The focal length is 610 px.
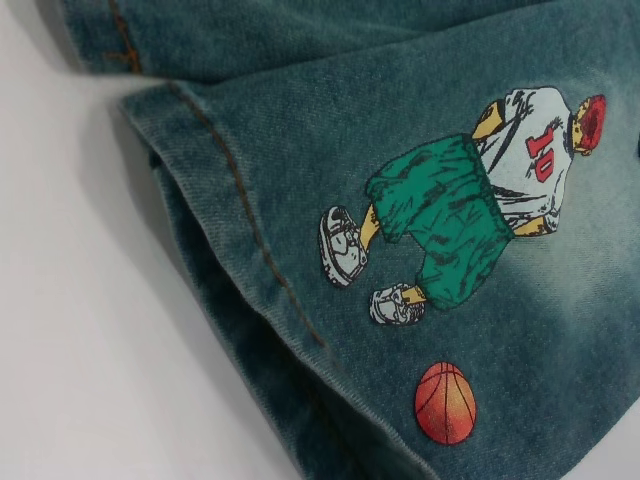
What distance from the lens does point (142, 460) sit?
153 mm

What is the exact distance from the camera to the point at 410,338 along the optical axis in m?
0.206

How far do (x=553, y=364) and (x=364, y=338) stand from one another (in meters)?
0.089

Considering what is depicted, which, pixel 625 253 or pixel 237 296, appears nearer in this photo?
pixel 237 296

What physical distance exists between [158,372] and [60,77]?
3.18 inches

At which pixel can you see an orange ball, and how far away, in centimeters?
[445,403], 20.9 centimeters

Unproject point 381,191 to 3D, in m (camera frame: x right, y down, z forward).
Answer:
(0.023, -0.018, 0.207)

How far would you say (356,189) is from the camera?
200mm

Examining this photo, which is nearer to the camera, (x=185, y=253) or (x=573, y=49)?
(x=185, y=253)

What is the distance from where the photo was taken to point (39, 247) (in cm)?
15.0

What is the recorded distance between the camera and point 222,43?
180mm

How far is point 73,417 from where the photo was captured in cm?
14.7

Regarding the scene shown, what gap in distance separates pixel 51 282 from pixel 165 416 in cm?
4.4

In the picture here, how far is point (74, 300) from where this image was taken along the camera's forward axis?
15.2 cm

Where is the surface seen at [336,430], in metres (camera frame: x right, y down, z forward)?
(0.007, 0.056, 0.185)

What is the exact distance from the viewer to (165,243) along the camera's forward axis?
0.548 ft

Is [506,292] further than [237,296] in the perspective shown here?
Yes
